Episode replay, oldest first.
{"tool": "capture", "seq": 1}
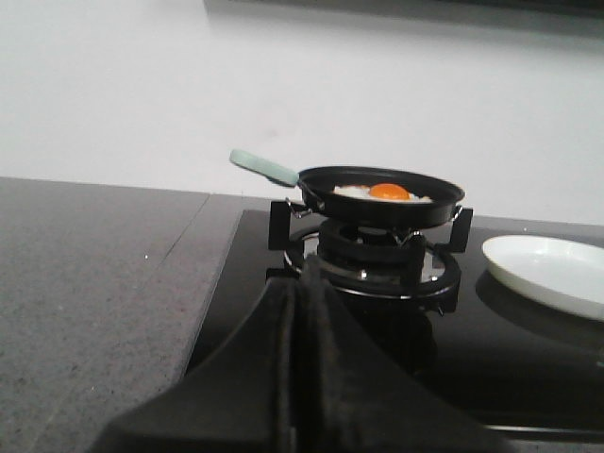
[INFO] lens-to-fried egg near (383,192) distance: 46.9 cm
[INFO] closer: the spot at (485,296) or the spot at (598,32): The spot at (485,296)
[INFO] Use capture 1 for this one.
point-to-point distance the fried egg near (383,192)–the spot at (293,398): 39.8 cm
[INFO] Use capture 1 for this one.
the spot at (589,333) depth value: 37.9 cm
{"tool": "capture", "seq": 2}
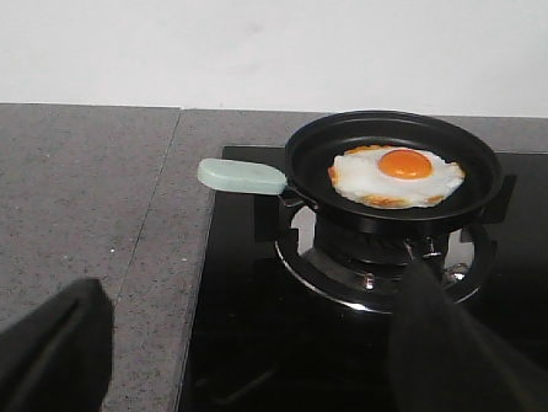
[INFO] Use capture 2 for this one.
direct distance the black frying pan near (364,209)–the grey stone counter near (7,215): 33.1 cm
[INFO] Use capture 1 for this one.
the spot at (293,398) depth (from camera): 8.3 cm
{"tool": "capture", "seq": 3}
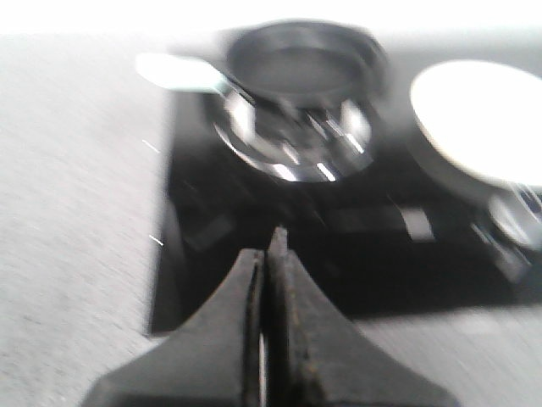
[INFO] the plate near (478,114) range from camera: 48.7 cm
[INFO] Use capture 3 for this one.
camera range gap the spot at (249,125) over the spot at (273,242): 33.3 cm
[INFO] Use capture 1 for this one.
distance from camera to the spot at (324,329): 8.9 cm
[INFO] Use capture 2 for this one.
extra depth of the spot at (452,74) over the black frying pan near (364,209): 29.6 cm
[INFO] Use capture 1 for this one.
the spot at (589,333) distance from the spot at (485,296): 8.4 cm
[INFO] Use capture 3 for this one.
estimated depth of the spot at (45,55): 59.1 cm
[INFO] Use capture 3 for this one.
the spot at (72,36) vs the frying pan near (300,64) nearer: The frying pan near (300,64)
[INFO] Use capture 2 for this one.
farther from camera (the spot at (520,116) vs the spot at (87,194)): The spot at (520,116)
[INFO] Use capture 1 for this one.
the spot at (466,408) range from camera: 27.5 cm
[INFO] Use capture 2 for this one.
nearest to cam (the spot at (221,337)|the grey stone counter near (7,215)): The spot at (221,337)
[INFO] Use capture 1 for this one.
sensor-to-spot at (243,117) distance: 70.8 cm
